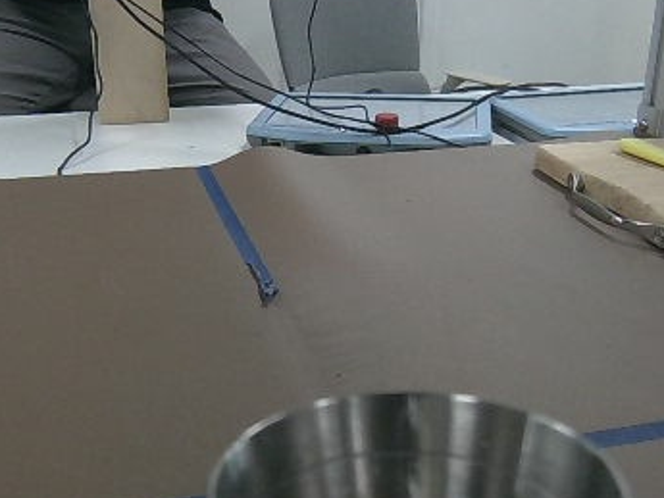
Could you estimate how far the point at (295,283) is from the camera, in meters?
0.47 meters.
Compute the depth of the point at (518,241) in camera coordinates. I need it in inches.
21 inches.
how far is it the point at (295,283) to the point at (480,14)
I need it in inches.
95 inches.
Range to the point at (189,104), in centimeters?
143 centimeters.
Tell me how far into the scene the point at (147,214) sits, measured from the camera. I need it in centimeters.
57 centimeters.
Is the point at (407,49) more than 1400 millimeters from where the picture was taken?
Yes.
